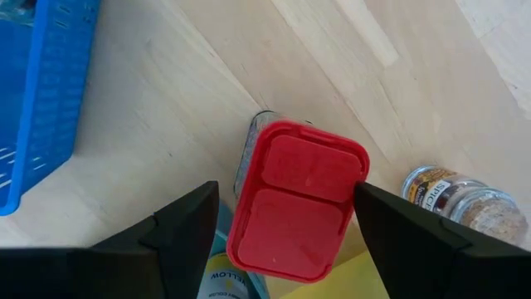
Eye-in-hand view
Question: Assuming camera axes x right, y forward, z up, what's the position vector of the jar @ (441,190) with respect to the gripper fingertips, in centimetres?
Answer: [9.6, 5.2, -0.6]

Question: What is the vector from the point where the gripper's fingertips close together to the red lid? Camera axes: x right, y forward, z up. Unit: centimetres.
Answer: [0.7, -0.3, 1.2]

